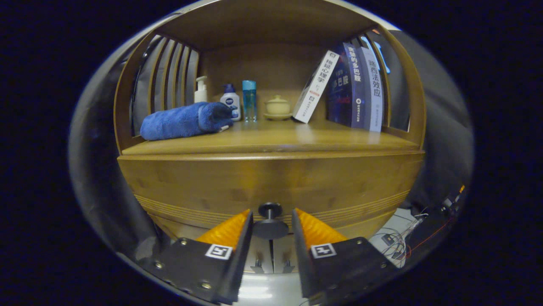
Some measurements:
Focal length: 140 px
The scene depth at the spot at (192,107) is 18.2 centimetres.
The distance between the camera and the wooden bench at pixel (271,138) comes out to 16.3 centimetres.
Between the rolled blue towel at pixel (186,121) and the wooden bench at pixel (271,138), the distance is 13.8 centimetres.
